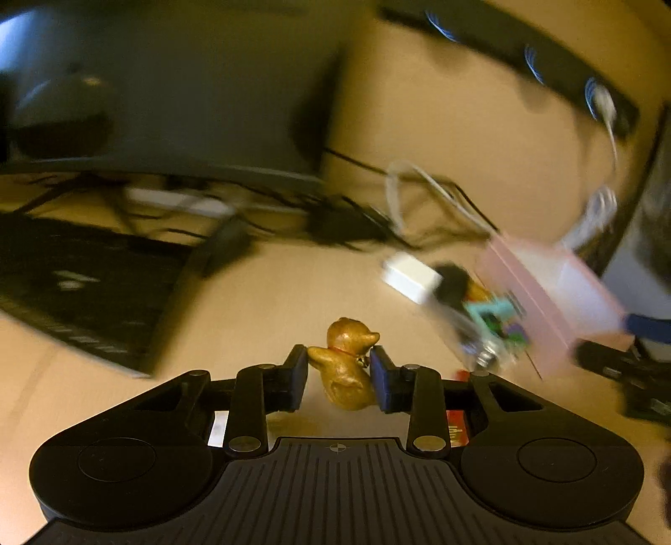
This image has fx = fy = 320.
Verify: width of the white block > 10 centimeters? Nope
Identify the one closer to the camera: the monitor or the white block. The monitor is closer to the camera.
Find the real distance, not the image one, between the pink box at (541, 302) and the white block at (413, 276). Approximately 15.2 centimeters.
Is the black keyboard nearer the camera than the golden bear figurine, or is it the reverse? Looks like the golden bear figurine.
